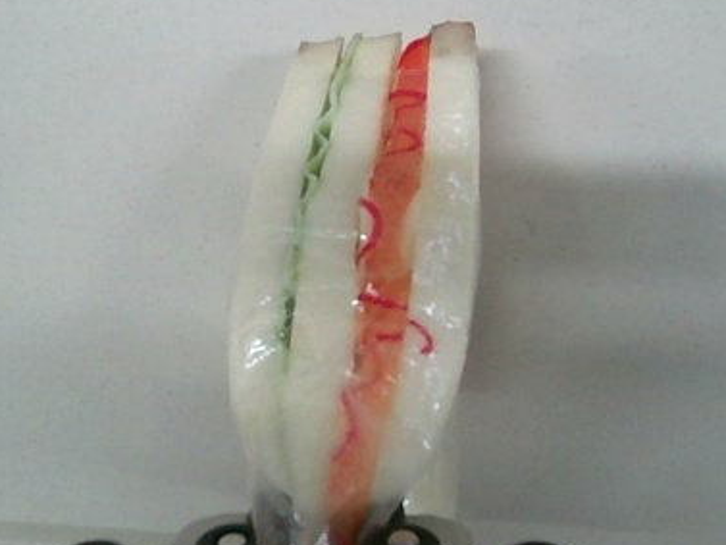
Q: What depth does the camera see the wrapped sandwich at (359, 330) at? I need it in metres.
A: 0.146 metres
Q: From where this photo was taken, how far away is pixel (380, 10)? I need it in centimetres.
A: 21.4 centimetres
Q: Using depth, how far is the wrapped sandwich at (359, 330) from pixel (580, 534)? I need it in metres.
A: 0.158 metres
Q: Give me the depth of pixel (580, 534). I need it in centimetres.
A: 25.9 centimetres
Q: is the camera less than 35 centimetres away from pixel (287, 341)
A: Yes
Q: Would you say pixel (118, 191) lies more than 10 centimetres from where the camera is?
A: Yes
